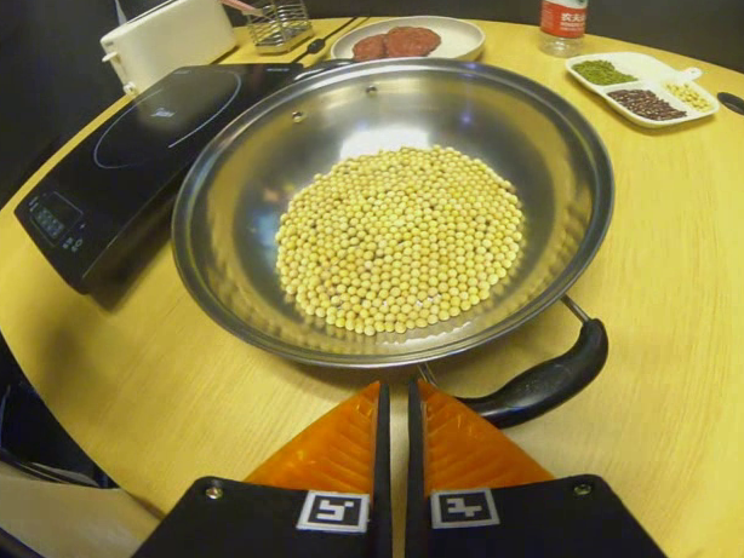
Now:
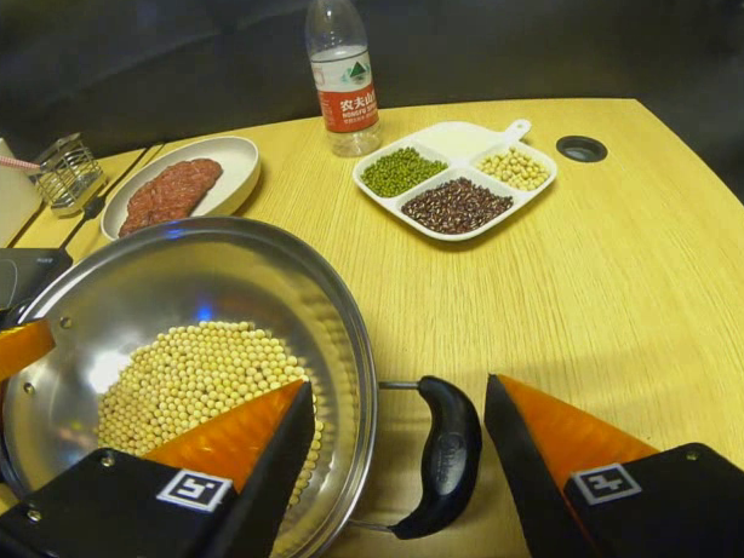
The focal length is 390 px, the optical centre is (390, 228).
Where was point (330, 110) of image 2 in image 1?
[550, 17]
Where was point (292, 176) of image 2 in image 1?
[505, 57]
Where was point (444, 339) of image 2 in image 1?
[634, 183]
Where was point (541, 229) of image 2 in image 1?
[703, 140]
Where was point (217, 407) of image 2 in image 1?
[456, 191]
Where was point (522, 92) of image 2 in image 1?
[694, 53]
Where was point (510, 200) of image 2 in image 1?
[685, 113]
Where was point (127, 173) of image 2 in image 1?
[341, 30]
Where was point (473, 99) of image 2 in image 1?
[655, 46]
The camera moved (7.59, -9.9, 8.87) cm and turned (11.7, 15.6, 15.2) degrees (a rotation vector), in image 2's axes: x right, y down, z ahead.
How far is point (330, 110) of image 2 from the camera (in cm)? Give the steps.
Same point in image 1: (550, 17)
Lens distortion: too large to triangulate
Depth ≈ 38.9 cm
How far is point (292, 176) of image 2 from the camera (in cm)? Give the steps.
Same point in image 1: (505, 57)
Lens distortion: too large to triangulate
Depth ≈ 41.8 cm
